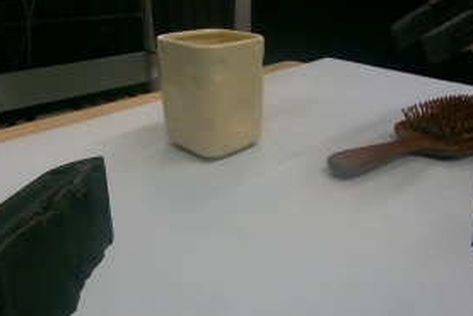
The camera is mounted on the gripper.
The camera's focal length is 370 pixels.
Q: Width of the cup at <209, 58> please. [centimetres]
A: That'd be about 10 cm.
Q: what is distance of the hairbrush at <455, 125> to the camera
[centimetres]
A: 38 cm, roughly.
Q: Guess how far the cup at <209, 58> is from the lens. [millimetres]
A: About 312 mm from the camera.
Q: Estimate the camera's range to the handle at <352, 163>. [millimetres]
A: 332 mm or so.
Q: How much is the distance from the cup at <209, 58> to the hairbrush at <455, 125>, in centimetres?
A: 26 cm
